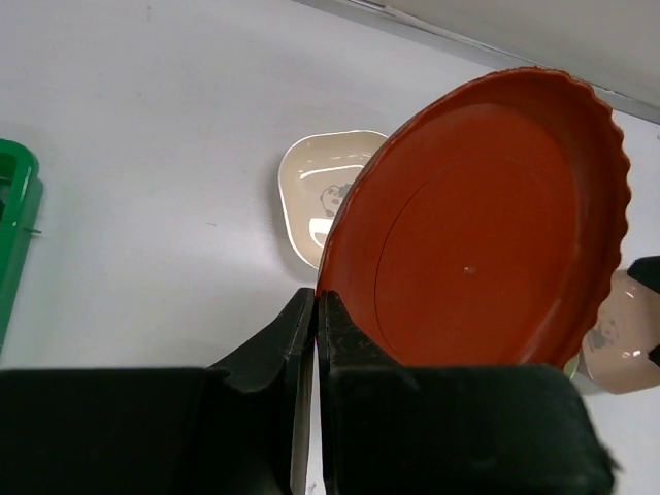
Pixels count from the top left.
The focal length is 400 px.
Operator: How far from the camera would you say the spot at pixel 239,43 is? Round it.
Robot: 17 inches.
Operator: How far from the camera would you say the spot at pixel 452,321 is? Round it.
Robot: 7 inches.
Operator: How far from the camera would you say the spot at pixel 180,28 is? Round it.
Robot: 17 inches.
Operator: How far from the camera would you say the spot at pixel 252,25 is? Round it.
Robot: 17 inches.
